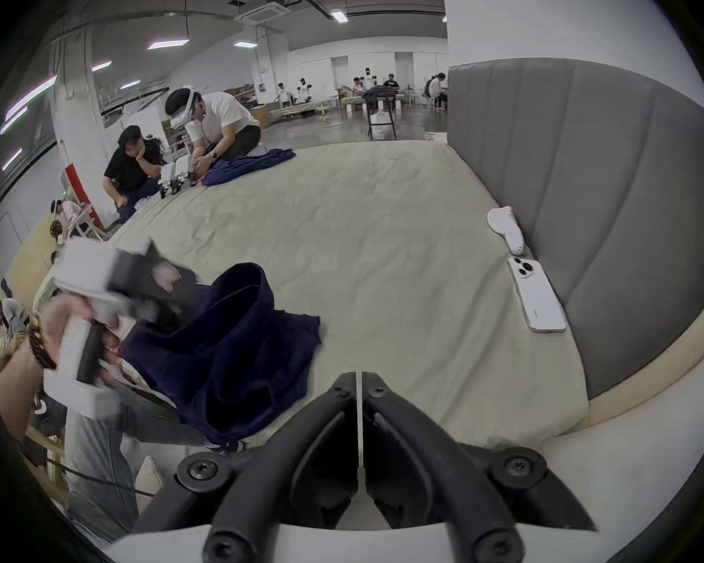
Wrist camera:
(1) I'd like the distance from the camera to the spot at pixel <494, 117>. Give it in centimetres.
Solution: Approximately 39.0 cm.
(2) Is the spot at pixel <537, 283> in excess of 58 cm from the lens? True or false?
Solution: false
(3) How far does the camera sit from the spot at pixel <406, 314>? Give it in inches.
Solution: Looks like 12.2 in.
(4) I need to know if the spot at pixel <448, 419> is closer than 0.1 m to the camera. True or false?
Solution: false
